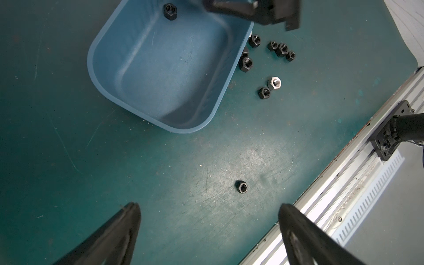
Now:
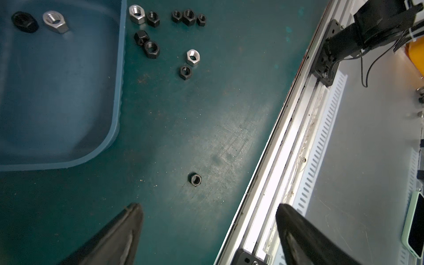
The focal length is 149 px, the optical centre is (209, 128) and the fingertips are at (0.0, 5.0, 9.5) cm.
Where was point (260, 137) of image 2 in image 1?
[306, 177]
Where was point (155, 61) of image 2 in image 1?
[244, 74]
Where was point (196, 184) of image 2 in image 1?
[242, 191]
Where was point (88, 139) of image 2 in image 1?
[173, 115]
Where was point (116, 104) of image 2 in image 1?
[219, 99]
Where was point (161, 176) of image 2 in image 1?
[216, 170]
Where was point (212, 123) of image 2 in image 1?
[270, 145]
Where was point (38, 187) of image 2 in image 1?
[130, 133]
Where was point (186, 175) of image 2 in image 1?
[235, 179]
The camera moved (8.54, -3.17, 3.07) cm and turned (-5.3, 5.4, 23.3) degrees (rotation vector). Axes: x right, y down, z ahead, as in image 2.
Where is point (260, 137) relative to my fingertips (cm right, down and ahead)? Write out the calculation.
Match in image 1: (306, 177)
Lens distortion: small
With the camera's turn undone = (306, 177) rotated by (5.3, -5.4, -23.3) degrees = (294, 124)
Parallax in x = 294 − 260 = 34 px
Pixels from centre = 294 − 209 = 85 px
Depth = (focal length × move right − pixels from centre × move ahead) / parallax = (149 × 8.54 − 85 × 3.07) / 34 = (1272.46 − 260.95) / 34 = 1011.51 / 34 = 29.8 cm
Right of the camera ≈ 10.3 cm
Down from the camera ≈ 1.7 cm
From the fingertips = (right, down, depth) − fingertips = (10.3, 1.7, 29.8) − (0.0, 5.0, 9.5) = (10.3, -3.3, 20.3) cm
Between the fingers? no
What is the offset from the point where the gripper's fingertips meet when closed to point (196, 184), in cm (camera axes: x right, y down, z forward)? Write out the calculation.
Match in image 1: (242, 191)
Lens distortion: small
With the camera's turn undone = (242, 191) rotated by (5.3, -5.4, -23.3) degrees = (245, 160)
Parallax in x = 245 − 196 = 49 px
Pixels from centre = 245 − 209 = 36 px
Depth = (focal length × move right − pixels from centre × move ahead) / parallax = (149 × 8.54 − 36 × 3.07) / 49 = (1272.46 − 110.52) / 49 = 1161.94 / 49 = 23.7 cm
Right of the camera ≈ -2.2 cm
Down from the camera ≈ 8.4 cm
From the fingertips = (right, down, depth) − fingertips = (-2.2, 8.4, 23.7) − (0.0, 5.0, 9.5) = (-2.2, 3.4, 14.2) cm
Between the fingers? no
